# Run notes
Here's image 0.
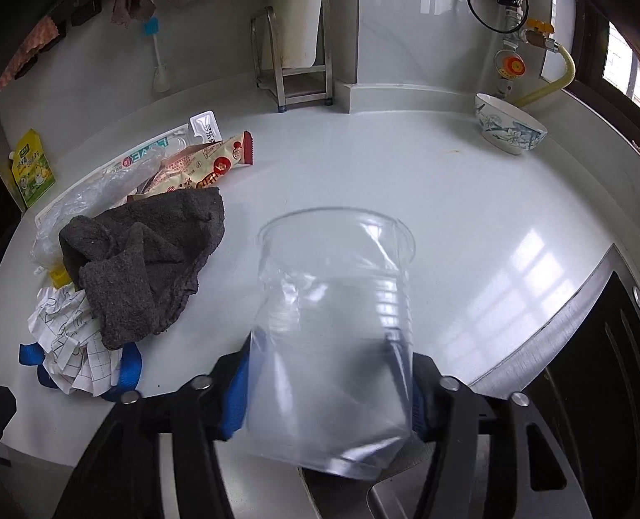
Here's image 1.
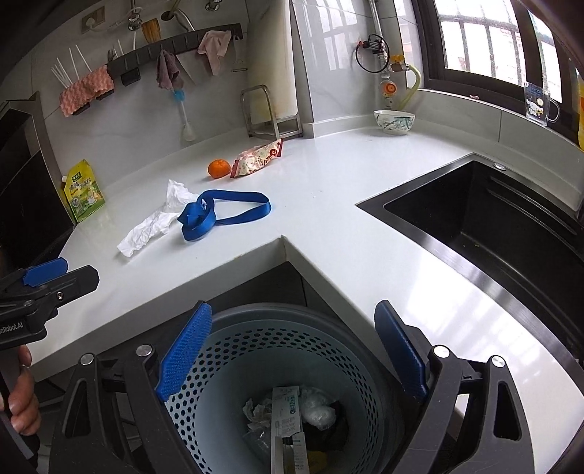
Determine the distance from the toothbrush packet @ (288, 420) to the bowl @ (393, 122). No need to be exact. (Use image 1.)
Between the toothbrush packet @ (288, 420) and the bowl @ (393, 122), the distance is 0.67 metres.
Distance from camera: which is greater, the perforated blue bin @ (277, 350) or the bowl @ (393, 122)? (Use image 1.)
Ranking the perforated blue bin @ (277, 350) and the bowl @ (393, 122) by depth, the farther comes out as the bowl.
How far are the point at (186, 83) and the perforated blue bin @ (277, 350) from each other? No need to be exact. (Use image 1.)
Measured point to point, the point at (186, 83) and the perforated blue bin @ (277, 350) are 0.73 metres apart.
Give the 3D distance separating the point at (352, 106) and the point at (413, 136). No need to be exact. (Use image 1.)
The straight-line distance between the point at (352, 106) and the point at (413, 136) is 0.20 metres.
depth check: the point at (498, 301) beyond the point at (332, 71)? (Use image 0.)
no
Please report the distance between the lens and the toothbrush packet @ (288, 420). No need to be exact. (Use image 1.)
The distance from the camera to the toothbrush packet @ (288, 420) is 0.27 metres.
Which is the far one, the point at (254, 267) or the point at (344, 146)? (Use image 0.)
Depth comparison of the point at (254, 267) and the point at (344, 146): the farther is the point at (344, 146).
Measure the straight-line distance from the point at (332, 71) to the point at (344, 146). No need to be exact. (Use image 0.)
The distance separating the point at (332, 71) and the point at (344, 146) is roughly 0.17 metres.
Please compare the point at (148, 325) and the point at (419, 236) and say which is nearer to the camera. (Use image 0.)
Of the point at (148, 325) and the point at (419, 236), nearest the camera position is the point at (148, 325).
